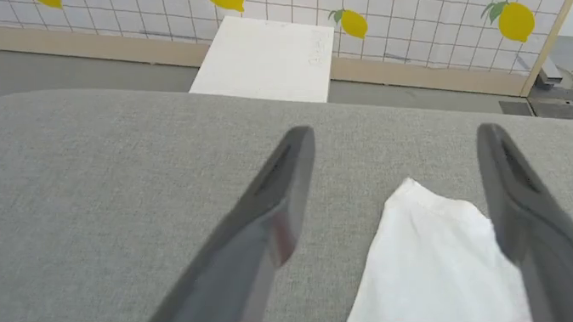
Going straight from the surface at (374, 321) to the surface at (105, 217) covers 18.7 centimetres.
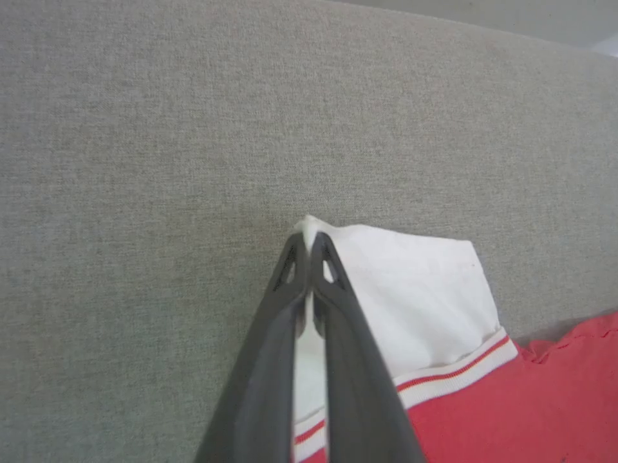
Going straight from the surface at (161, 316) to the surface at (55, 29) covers 14.2 centimetres.
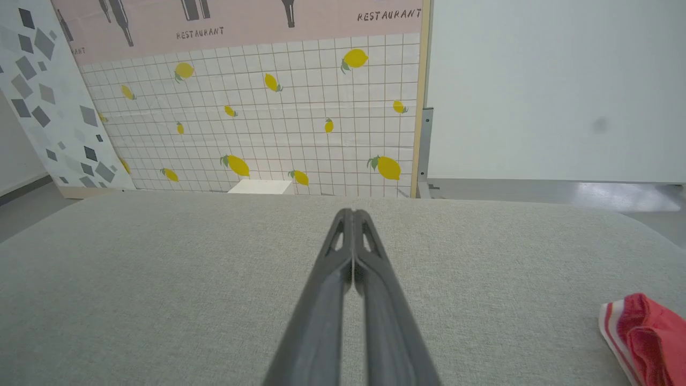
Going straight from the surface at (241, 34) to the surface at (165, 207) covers 62.1 centimetres.
